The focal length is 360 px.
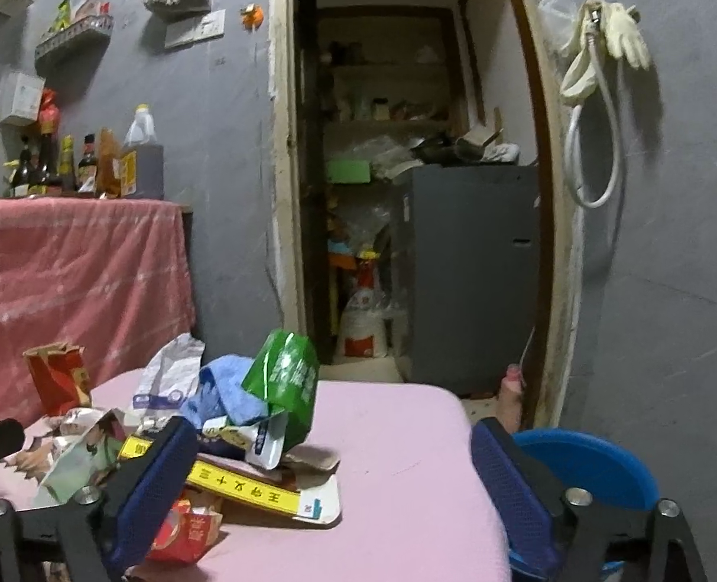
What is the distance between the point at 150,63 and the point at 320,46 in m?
1.522

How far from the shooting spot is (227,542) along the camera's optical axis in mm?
171

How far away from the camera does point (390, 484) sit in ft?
0.772

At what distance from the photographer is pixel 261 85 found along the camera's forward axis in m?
0.754

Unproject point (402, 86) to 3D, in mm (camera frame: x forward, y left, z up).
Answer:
(1952, -284, 1244)

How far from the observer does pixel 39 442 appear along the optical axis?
230 millimetres

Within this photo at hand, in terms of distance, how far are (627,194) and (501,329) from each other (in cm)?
69.1

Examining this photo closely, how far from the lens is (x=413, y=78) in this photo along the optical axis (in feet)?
6.354

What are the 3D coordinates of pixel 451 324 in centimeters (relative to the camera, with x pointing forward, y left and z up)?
(124.1, -32.5, -11.4)

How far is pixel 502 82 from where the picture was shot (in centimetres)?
142.1

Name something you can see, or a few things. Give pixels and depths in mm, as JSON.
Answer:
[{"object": "yellow box", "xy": [252, 491], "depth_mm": 192}, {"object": "grey cabinet", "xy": [470, 273], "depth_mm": 1210}, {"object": "blue bucket", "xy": [589, 468], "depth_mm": 413}]

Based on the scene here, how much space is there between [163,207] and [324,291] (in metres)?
1.083

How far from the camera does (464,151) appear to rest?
50.43 inches

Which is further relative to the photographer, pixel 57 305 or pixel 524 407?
pixel 524 407

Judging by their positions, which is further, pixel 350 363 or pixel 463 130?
pixel 463 130

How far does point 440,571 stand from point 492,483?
0.119 m

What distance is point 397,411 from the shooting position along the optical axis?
1.144ft

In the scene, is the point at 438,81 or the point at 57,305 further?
the point at 438,81
